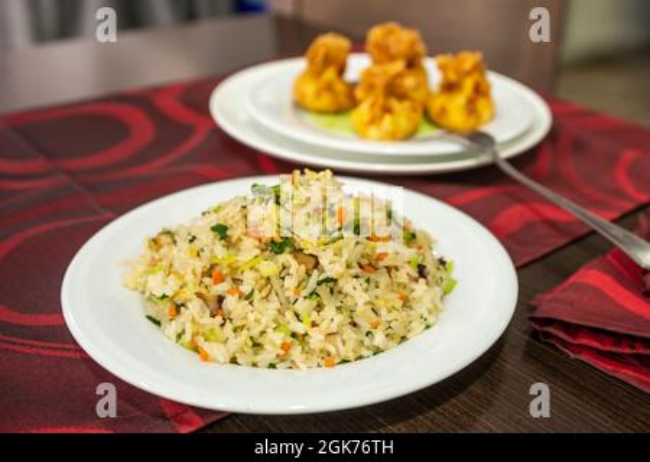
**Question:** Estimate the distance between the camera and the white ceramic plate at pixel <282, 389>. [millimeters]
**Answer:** 587 mm

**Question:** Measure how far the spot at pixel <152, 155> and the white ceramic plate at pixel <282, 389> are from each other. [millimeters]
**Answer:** 410 mm

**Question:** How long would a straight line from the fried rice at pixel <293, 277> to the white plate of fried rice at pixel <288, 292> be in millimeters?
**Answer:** 9 mm

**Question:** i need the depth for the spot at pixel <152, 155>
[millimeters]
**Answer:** 952 mm

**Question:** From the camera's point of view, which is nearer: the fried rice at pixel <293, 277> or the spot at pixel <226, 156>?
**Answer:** the fried rice at pixel <293, 277>

